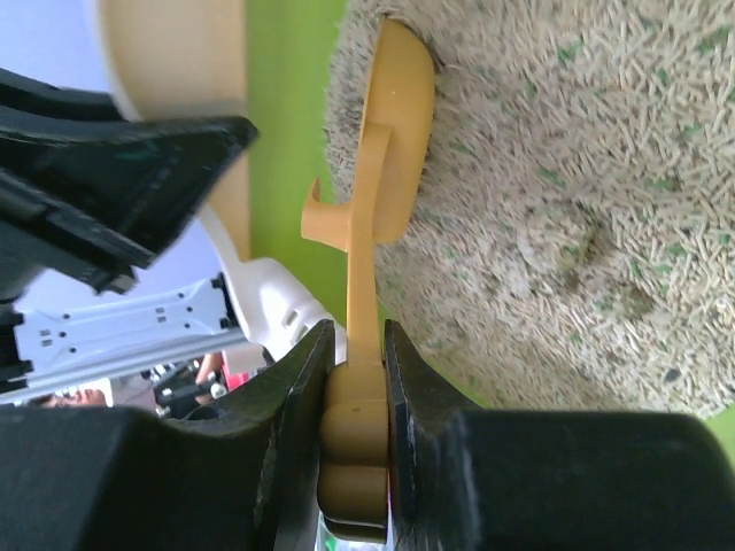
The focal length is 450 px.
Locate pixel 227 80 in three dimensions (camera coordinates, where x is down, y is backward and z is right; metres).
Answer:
(-0.094, -0.218, -0.073)

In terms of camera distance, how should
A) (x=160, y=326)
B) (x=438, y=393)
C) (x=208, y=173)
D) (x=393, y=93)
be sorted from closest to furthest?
(x=438, y=393) → (x=393, y=93) → (x=208, y=173) → (x=160, y=326)

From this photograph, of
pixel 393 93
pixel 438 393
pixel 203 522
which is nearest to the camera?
pixel 203 522

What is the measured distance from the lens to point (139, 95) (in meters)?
0.197

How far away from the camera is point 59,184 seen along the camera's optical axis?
17.9 centimetres

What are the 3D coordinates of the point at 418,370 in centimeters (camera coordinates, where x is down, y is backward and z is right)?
(2.1, -9.9, 0.9)

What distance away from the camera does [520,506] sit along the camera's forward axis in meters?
0.031

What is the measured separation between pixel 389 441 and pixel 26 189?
0.545ft

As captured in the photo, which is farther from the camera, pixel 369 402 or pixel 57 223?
pixel 57 223

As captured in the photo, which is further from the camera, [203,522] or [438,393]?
[438,393]

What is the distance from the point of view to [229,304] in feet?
1.732

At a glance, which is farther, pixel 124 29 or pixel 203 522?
pixel 124 29

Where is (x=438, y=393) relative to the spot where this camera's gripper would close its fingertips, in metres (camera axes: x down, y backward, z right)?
(0.004, 0.063, 0.017)

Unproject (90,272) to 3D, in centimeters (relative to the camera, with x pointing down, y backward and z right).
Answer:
(0.0, -19.5, -12.5)

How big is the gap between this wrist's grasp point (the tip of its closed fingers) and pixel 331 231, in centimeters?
4.8

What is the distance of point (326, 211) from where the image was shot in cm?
17.9

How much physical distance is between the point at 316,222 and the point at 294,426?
109 millimetres

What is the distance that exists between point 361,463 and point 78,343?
1.535ft

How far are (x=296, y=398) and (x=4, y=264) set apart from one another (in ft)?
0.555

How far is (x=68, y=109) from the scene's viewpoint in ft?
0.637

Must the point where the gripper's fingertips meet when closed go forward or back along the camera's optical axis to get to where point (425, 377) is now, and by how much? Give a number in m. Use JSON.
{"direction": "back", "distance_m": 0.054}

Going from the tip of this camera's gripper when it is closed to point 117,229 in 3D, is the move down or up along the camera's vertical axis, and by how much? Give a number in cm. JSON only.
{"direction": "up", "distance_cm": 3.8}

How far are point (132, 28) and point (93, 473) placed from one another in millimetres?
203

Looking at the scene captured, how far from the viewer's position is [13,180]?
164mm

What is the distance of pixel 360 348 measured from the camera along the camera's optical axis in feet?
0.402

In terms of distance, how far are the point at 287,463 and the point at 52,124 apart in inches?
6.81

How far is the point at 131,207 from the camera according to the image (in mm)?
204
